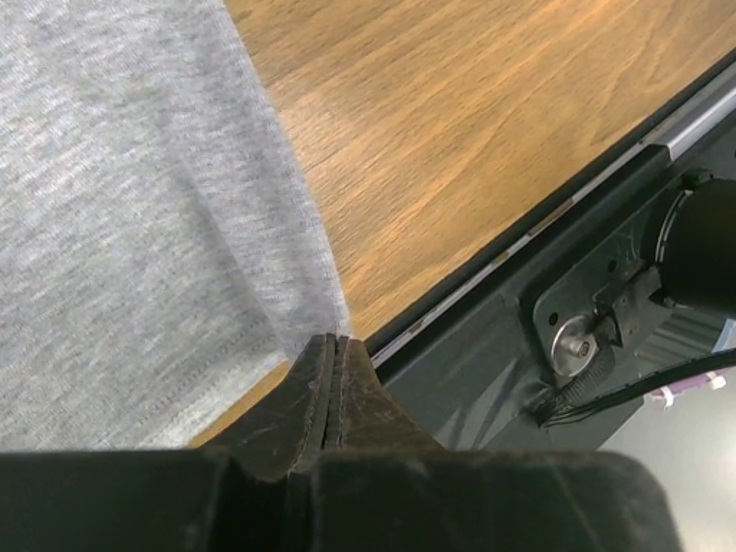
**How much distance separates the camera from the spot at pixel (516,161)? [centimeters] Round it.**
about 22 centimeters

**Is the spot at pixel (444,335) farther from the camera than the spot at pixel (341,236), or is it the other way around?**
the spot at pixel (444,335)

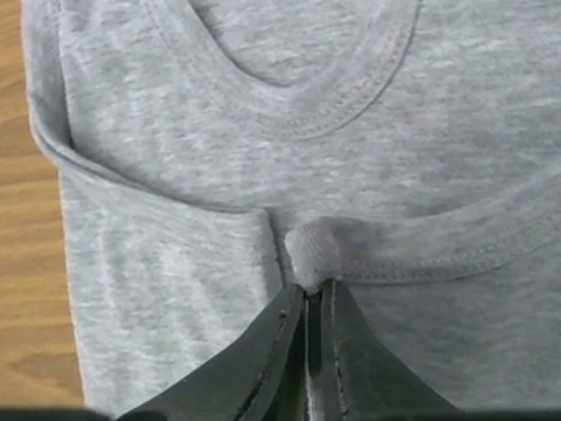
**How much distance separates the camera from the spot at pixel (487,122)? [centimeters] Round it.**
about 16 centimeters

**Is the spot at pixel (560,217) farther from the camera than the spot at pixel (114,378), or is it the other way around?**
the spot at pixel (114,378)

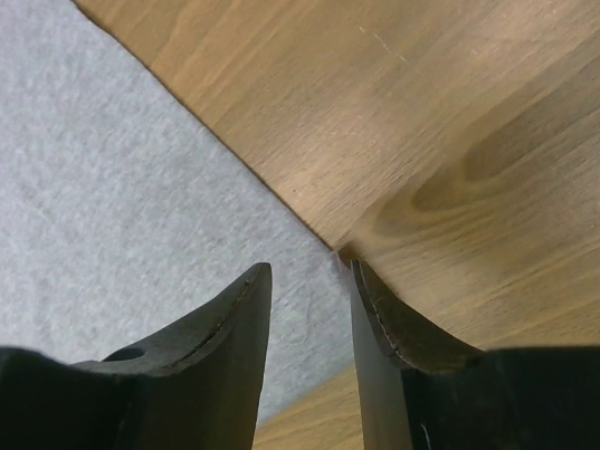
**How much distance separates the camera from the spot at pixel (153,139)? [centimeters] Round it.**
about 22 centimeters

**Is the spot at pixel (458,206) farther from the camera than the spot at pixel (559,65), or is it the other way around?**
the spot at pixel (458,206)

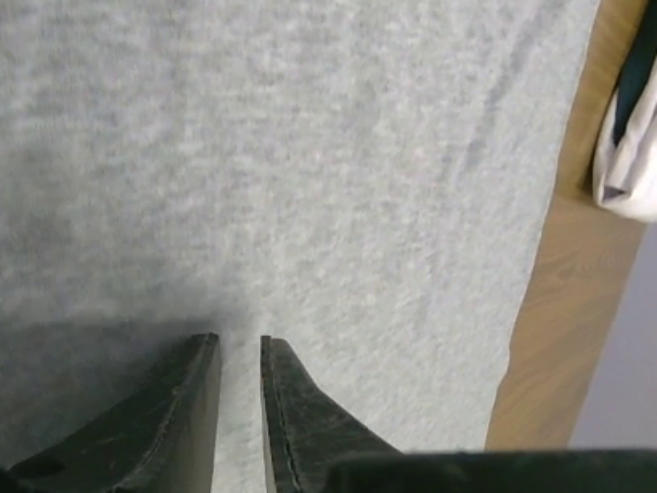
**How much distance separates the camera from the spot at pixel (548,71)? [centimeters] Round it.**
about 29 centimeters

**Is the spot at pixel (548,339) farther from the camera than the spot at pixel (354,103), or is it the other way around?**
the spot at pixel (548,339)

